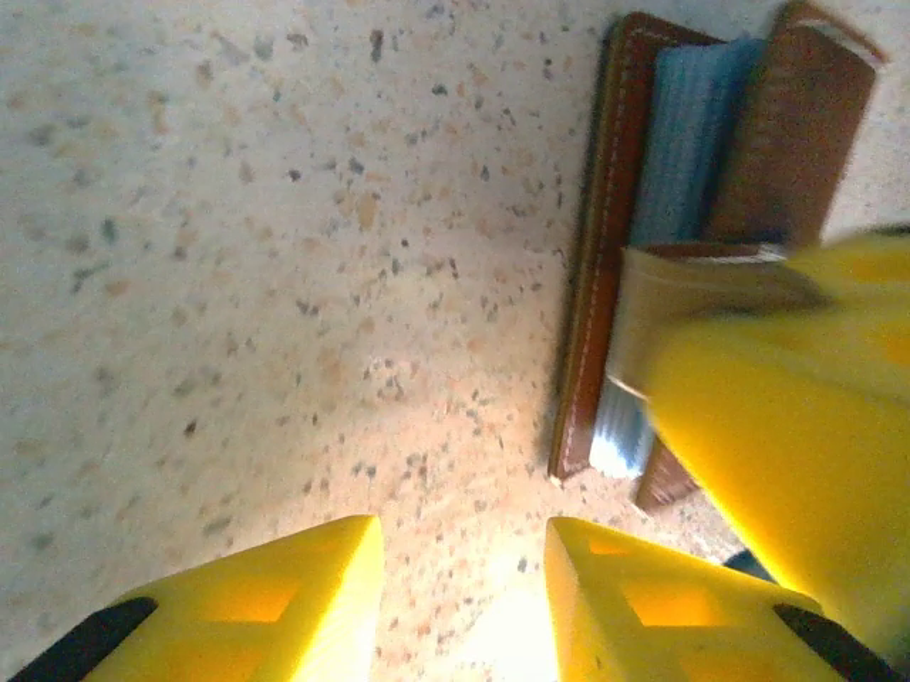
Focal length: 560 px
how far left right up down to get on the blue credit card at pixel (694, 144)
Report lengths in mm. Reply in plain English.
For a straight-on approach to the blue credit card at pixel (694, 144), shift the end effector 44 millimetres right and 58 millimetres up.
Along the line the hand is pointing, how far ahead of the fingertips does the blue credit card at pixel (694, 144) lie? Report lengths in mm. Reply in plain English.
The gripper's remaining advance to be level with the blue credit card at pixel (694, 144) is 44 millimetres.
